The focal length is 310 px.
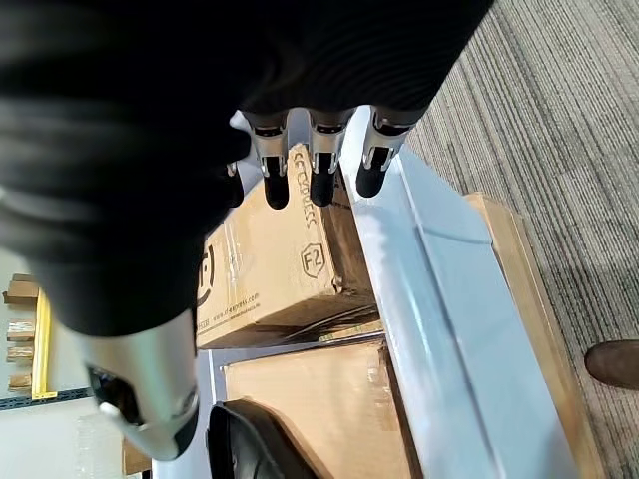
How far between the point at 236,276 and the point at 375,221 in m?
0.201

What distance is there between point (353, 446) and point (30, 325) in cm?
145.3

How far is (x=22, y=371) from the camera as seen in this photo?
1.139m

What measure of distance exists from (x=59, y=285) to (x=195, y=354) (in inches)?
1.31

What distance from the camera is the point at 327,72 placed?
6.6cm

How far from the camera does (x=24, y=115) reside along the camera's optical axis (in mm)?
42

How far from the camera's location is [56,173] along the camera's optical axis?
1.80 inches

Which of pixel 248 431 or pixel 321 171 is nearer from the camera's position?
pixel 321 171

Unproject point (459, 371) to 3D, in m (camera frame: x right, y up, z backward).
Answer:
(0.058, -0.044, -0.118)

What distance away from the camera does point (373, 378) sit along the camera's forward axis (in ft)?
0.700

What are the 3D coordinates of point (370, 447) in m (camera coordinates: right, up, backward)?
(0.044, -0.129, -0.211)

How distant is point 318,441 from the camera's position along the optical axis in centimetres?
24.6

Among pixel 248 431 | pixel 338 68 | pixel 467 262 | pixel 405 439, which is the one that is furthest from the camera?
pixel 248 431

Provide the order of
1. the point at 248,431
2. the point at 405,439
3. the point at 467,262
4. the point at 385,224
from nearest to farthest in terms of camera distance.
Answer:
the point at 385,224
the point at 405,439
the point at 467,262
the point at 248,431

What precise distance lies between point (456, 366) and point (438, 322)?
17 mm

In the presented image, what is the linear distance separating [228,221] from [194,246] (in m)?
0.281

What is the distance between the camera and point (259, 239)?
0.280 metres

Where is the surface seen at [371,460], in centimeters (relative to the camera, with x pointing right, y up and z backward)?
(4.5, -13.7, -21.0)

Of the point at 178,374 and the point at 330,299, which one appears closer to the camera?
the point at 178,374

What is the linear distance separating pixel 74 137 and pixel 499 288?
32.1cm

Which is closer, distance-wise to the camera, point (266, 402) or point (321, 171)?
point (321, 171)

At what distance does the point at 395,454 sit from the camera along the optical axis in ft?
0.648

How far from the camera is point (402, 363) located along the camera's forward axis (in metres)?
0.119
